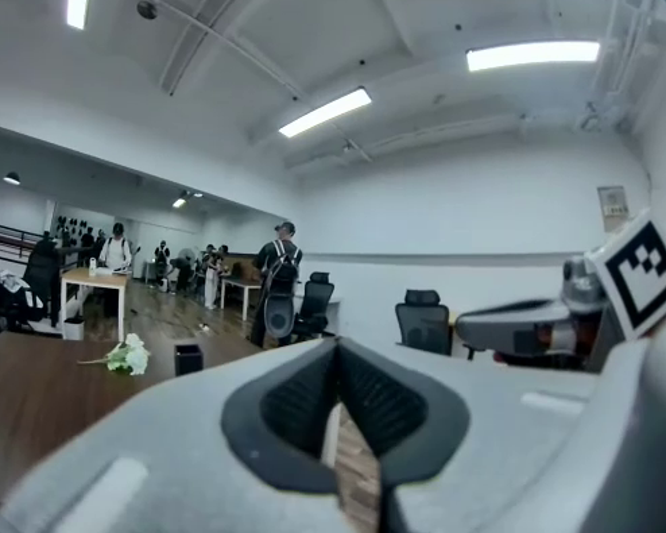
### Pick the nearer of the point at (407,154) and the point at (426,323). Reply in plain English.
Of the point at (407,154) and the point at (426,323), nearest the camera position is the point at (426,323).

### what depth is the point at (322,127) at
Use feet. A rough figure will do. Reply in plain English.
In this image, the depth of the point at (322,127) is roughly 11 ft.

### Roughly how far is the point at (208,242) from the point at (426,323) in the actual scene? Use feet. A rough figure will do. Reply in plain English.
The estimated distance from the point at (426,323) to the point at (208,242) is 22 ft.

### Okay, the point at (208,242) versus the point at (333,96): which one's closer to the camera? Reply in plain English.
Comparing the point at (208,242) with the point at (333,96), the nearer to the camera is the point at (333,96).

